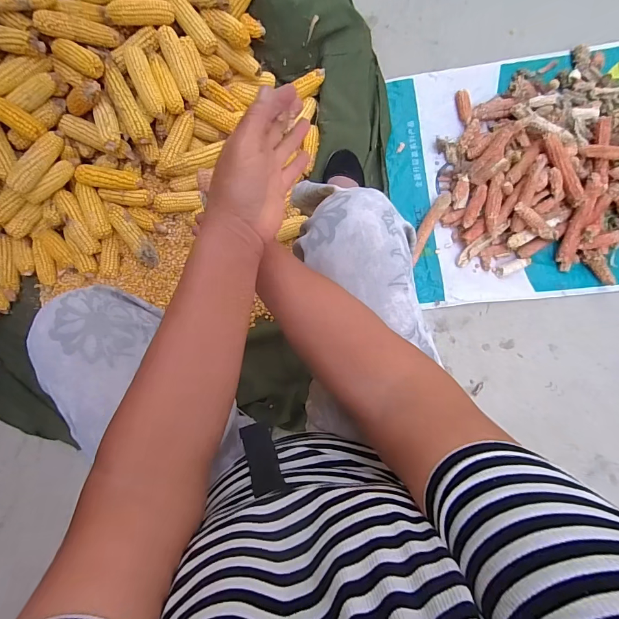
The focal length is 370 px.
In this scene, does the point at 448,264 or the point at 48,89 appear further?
the point at 448,264

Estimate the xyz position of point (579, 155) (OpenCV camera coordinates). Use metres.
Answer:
(0.615, -0.355, 0.875)

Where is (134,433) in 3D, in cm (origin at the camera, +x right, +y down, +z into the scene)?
(-12.7, 8.9, 26.3)

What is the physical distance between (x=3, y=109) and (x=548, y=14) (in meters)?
1.281

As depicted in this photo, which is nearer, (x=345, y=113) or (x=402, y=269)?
(x=402, y=269)

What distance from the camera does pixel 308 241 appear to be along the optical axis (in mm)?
402

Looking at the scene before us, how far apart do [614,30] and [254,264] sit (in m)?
1.225

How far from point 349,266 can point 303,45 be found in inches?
30.13

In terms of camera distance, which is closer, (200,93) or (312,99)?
(200,93)

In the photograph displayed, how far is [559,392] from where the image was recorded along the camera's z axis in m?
0.893

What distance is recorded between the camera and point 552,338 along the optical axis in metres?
0.897

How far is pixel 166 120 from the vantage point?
761 millimetres

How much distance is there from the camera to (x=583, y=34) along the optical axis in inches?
37.24

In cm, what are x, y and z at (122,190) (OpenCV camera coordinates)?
(-41.2, -26.3, 76.9)

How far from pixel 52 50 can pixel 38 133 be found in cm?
16.9

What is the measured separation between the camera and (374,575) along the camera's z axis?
20.9 centimetres

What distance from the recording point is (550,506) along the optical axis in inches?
7.46

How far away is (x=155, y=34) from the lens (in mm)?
727

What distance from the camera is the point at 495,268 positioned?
893 mm

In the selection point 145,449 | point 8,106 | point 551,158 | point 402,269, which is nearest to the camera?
point 145,449

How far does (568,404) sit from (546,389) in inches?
2.17

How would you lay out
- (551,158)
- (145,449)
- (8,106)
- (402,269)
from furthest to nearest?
(551,158)
(8,106)
(402,269)
(145,449)

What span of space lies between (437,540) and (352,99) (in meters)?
0.906
